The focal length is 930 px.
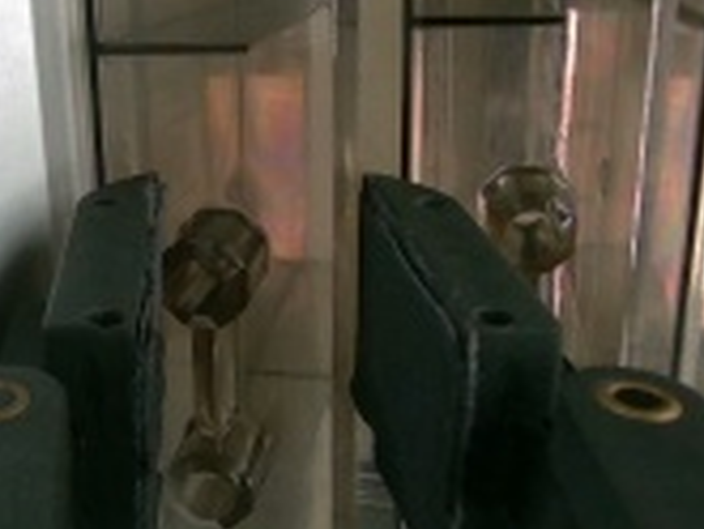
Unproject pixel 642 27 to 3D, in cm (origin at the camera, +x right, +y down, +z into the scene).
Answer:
(3.2, -2.7, 11.2)

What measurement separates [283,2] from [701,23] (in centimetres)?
4.9

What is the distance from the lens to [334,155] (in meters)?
0.101

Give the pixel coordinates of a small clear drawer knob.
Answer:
[219, 266]

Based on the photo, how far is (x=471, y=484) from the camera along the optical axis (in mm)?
76

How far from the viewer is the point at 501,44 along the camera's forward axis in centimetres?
10.4

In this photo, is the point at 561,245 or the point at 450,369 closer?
the point at 450,369

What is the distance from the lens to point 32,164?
3.22 inches

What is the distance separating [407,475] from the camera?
0.276 feet

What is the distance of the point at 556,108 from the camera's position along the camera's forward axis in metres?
0.115

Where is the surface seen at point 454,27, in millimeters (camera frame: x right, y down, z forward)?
(10, -25, 99)

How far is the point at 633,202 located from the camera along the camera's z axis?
0.387ft

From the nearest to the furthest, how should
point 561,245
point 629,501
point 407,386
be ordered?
1. point 629,501
2. point 407,386
3. point 561,245

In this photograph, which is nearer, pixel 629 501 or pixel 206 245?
pixel 629 501

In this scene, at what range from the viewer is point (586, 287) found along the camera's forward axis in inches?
4.27

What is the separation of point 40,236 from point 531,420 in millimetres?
46

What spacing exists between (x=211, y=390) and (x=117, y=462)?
0.027 metres
